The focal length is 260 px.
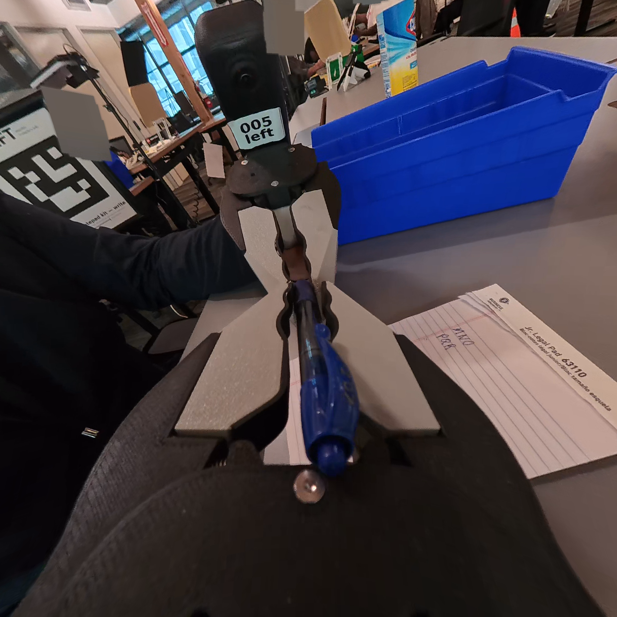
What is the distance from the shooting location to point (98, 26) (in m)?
3.938

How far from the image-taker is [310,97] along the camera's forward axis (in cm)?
188.6

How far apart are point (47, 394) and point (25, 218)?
0.222 metres

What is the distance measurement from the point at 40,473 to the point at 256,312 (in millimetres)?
356

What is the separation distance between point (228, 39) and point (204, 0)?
6718 mm

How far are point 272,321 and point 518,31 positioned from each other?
11.787 feet

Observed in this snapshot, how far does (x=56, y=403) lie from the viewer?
0.299 meters

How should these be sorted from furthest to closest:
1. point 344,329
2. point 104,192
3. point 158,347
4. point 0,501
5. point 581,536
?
point 104,192, point 158,347, point 0,501, point 581,536, point 344,329

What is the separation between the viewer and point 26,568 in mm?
264

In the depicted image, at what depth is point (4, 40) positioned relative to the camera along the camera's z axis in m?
2.991

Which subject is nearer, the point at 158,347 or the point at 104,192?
the point at 158,347

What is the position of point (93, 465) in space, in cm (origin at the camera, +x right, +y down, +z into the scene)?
(-25.6, 18.7, 30.8)

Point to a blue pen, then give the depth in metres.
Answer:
[327, 384], 0.058 metres

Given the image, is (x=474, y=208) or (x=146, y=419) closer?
(x=146, y=419)

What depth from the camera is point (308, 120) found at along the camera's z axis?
1.079 m

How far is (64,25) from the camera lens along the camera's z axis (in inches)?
137.47

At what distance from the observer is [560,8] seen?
10.789 ft

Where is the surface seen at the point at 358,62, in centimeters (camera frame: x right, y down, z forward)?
(22.7, -112.4, 118.2)
